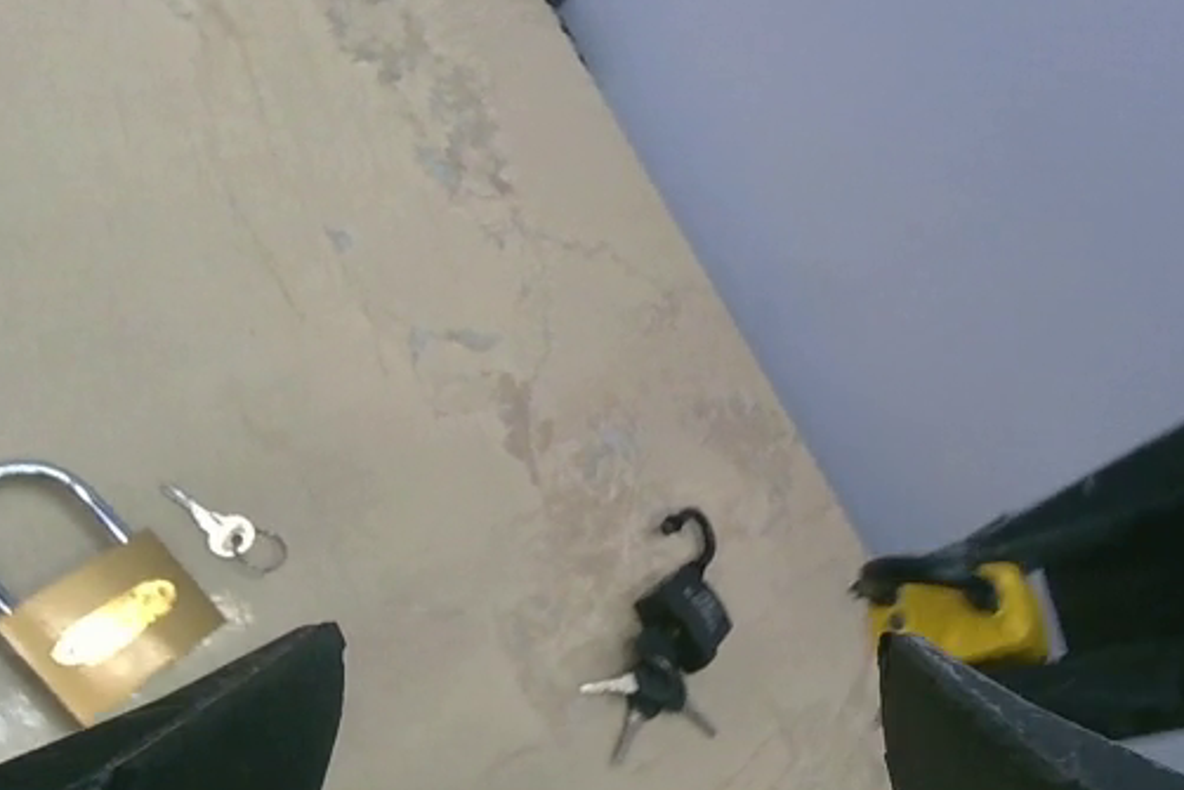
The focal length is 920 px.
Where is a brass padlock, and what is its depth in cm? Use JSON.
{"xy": [114, 621], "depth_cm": 34.7}
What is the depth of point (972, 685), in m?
0.114
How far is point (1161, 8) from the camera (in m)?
0.607
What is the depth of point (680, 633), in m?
0.561
